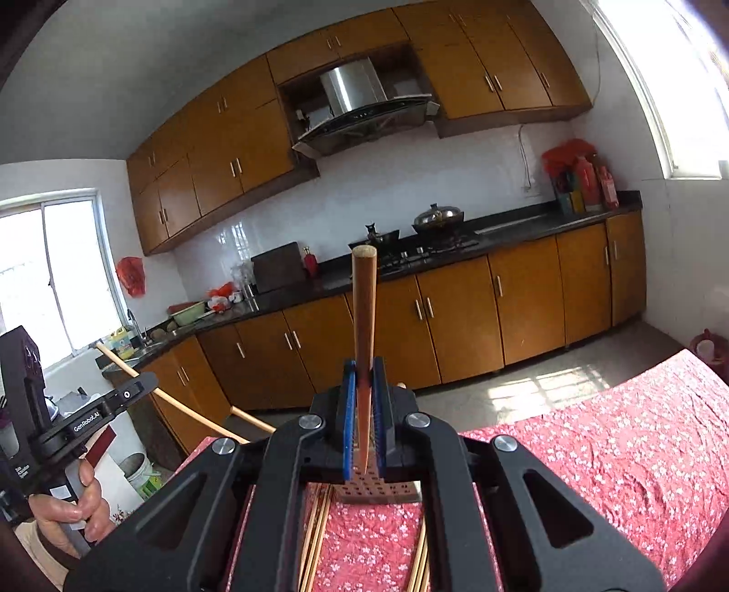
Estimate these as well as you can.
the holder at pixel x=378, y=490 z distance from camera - 0.33 m
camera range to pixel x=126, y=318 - 1.58 m
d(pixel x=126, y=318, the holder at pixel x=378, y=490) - 2.23 m
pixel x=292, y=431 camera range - 0.07 m
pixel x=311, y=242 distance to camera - 2.01 m
